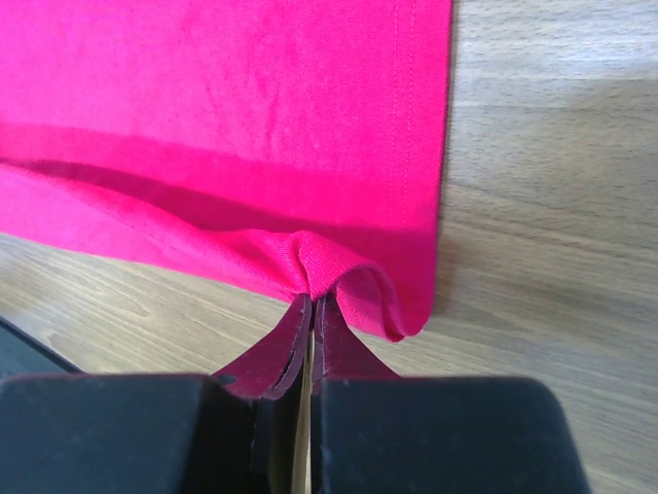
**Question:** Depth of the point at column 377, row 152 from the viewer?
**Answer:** Looks like 0.177 m.

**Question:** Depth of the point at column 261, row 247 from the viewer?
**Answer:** Looks like 0.190 m.

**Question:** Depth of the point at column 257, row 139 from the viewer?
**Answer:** Looks like 0.210 m.

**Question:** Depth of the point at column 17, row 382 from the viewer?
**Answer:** Looks like 0.034 m.

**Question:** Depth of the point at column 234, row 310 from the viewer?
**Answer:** Looks like 0.261 m.

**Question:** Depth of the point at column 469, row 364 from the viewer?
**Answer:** Looks like 0.185 m.

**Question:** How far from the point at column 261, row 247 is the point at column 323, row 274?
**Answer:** Just about 0.050 m.

